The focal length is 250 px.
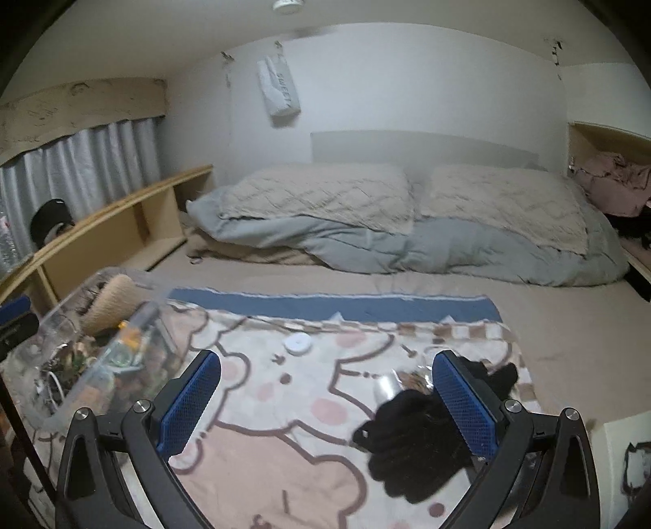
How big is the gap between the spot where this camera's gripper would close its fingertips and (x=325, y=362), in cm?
34.3

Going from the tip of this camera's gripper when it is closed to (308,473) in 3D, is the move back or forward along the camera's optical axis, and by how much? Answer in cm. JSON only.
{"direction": "forward", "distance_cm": 13.6}

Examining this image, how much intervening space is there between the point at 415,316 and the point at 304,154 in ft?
4.104

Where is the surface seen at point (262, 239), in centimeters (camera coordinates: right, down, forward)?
(-23.3, -13.8, 91.3)

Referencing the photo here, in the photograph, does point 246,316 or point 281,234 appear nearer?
point 246,316

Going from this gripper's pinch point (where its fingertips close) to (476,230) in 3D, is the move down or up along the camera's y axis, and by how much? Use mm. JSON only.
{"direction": "up", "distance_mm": 204}

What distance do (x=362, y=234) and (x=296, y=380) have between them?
591mm

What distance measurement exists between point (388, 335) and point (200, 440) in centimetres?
41.0

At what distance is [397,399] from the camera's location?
1.068 ft

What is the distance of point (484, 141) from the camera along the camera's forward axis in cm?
105.2

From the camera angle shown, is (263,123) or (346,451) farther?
(263,123)

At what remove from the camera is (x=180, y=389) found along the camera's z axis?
75mm

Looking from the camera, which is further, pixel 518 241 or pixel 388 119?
pixel 388 119

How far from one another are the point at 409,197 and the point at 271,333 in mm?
724

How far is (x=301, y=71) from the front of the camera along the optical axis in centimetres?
114.0

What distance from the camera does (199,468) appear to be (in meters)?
0.257

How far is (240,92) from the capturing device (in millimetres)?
1280

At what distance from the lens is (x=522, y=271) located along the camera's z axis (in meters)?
0.719

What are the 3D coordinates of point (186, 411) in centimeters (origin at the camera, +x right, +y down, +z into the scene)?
(-5.0, 4.9, 7.2)

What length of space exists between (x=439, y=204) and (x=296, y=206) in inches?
21.99

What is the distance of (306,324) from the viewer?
537mm

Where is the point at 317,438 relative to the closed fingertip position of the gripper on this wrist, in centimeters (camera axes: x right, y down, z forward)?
(-1.2, 20.5, 18.7)

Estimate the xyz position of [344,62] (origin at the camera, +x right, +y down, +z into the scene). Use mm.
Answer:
(110, -1240, 1060)

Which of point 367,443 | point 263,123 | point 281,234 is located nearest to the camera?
point 367,443

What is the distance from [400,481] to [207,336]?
0.459 m

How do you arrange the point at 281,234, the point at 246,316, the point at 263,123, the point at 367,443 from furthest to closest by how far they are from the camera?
the point at 263,123, the point at 281,234, the point at 246,316, the point at 367,443

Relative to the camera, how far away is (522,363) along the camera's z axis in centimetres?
37.1
